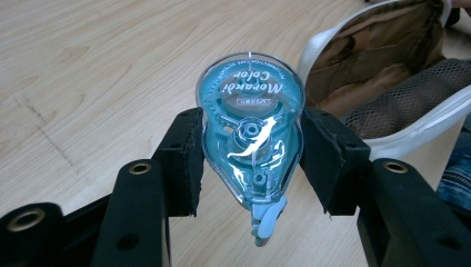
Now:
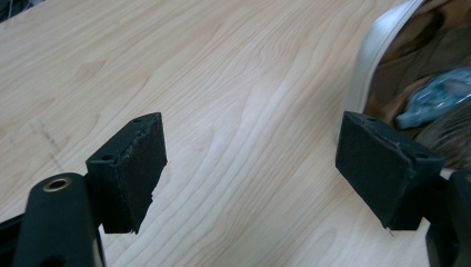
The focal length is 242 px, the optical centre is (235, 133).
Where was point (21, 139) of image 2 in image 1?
[5, 111]
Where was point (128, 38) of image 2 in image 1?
[110, 28]
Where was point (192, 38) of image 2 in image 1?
[171, 35]
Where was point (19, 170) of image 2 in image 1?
[6, 139]
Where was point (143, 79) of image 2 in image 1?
[126, 66]
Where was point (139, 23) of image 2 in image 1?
[121, 16]
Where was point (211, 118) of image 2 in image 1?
[186, 103]
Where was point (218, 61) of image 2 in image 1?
[193, 57]
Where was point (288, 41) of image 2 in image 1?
[252, 46]
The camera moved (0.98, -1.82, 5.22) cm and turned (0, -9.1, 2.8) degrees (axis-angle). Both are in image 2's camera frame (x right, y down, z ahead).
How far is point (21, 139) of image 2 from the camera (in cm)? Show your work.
Same point in image 1: (5, 111)
Lens distortion: small
With the camera's turn undone = (5, 111) rotated by (0, 9.1, -2.8) degrees = (68, 123)
Disparity in x = 68 − 21 = 47 px
Pixels from centre = 68 − 235 = -167 px
Depth = (focal length × move right − pixels from centre × move ahead) ÷ disparity = (242 × 0.98 − (-167) × 5.22) ÷ 47 = (237.16 − (-871.74)) ÷ 47 = 1108.9 ÷ 47 = 23.6 cm
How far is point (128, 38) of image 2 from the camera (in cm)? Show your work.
Same point in image 1: (110, 28)
Lens distortion: small
With the camera's turn undone = (110, 28) rotated by (0, 9.1, -2.8) degrees = (151, 40)
Disparity in x = 151 − 128 = 23 px
Pixels from centre = 151 − 235 = -84 px
Depth = (focal length × move right − pixels from centre × move ahead) ÷ disparity = (242 × 0.98 − (-84) × 5.22) ÷ 23 = (237.16 − (-438.48)) ÷ 23 = 675.64 ÷ 23 = 29.4 cm
